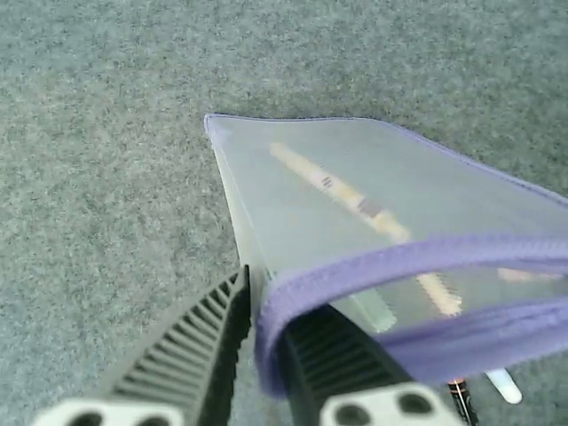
How far is point (84,204) from me, looking through this camera? roughly 0.284 m
Distance, point (79,141) to point (64,18)? roughly 0.100 m
Tell me the distance from the viewpoint to point (557,186). roughly 0.297 m
